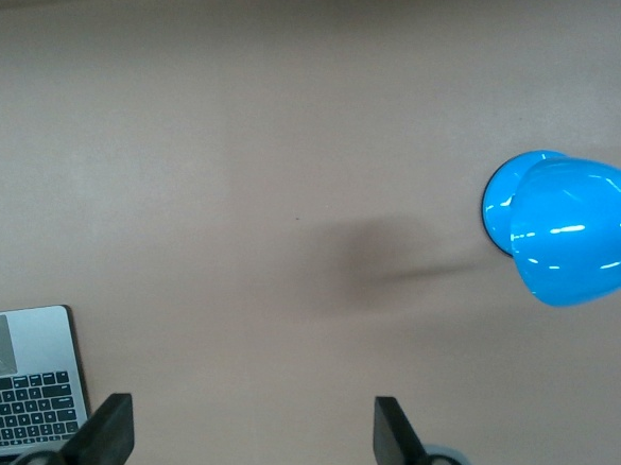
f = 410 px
the bright blue desk lamp L/R of the gripper: Right
the bright blue desk lamp depth value: 30.0 cm
Wrist image vertical direction from the gripper's centerline for the bright blue desk lamp: Up
